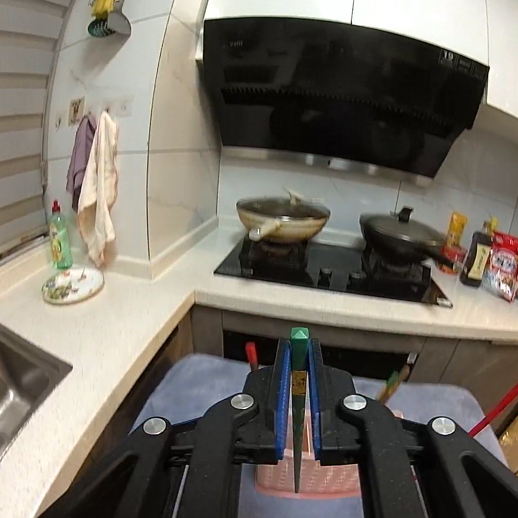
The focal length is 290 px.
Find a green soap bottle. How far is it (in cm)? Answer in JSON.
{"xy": [58, 228], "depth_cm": 65.5}
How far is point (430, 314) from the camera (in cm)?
77.2
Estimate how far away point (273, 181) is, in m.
1.189
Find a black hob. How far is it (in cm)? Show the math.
Location: (304, 264)
Edges: (230, 253), (434, 281)
Size in pixels = sqrt((434 - 230)^2 + (281 - 253)^2) = 206 px
Actual size: about 72.3 cm
Distance = focal length * actual size / size in pixels = 290 * 72.3 / 206 = 101.8 cm
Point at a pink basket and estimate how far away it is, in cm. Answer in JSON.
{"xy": [335, 481], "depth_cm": 30.6}
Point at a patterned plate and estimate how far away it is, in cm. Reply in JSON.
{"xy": [74, 285], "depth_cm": 62.0}
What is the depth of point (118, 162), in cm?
61.9
